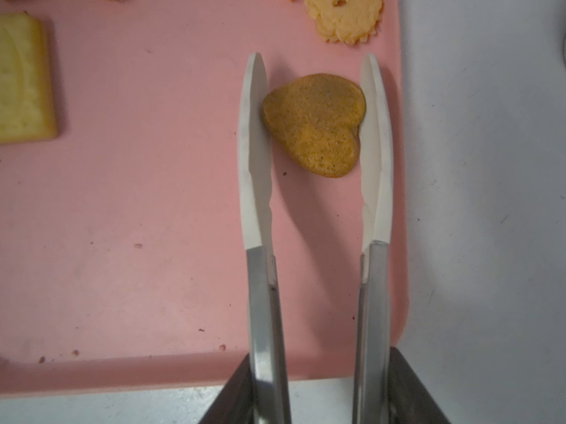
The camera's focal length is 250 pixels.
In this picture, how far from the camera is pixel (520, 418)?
The camera sees pixel (520, 418) at a depth of 124 mm.
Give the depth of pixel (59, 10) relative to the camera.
In camera coordinates, pixel (59, 10) has a depth of 146 mm.
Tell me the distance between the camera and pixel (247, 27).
By my estimate, pixel (247, 27) is 145 mm from the camera.
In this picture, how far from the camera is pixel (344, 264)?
In this image, the depth of pixel (344, 264) is roughly 129 mm.
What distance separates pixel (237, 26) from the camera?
From the viewpoint of this photo, pixel (237, 26) is 145 mm away.
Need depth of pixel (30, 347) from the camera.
The depth of pixel (30, 347) is 131 mm.
